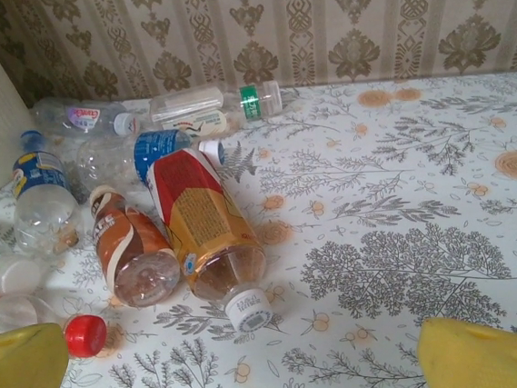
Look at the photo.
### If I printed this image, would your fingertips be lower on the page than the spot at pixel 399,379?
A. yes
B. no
B.

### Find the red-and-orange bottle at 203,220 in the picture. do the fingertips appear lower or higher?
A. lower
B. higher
A.

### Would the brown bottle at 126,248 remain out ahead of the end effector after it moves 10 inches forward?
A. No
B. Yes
A.

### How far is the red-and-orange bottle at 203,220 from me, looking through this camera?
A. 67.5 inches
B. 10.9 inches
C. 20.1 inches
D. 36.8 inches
B.

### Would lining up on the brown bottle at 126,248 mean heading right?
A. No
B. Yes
A.

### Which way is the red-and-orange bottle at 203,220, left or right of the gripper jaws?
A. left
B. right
A.

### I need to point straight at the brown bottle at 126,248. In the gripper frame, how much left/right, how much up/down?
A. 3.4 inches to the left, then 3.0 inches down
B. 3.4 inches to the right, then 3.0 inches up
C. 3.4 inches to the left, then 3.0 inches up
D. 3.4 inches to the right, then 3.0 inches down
A.

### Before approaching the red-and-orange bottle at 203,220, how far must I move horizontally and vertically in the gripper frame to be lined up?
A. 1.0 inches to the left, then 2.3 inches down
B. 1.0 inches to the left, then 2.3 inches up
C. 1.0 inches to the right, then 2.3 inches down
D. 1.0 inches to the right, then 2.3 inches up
A.

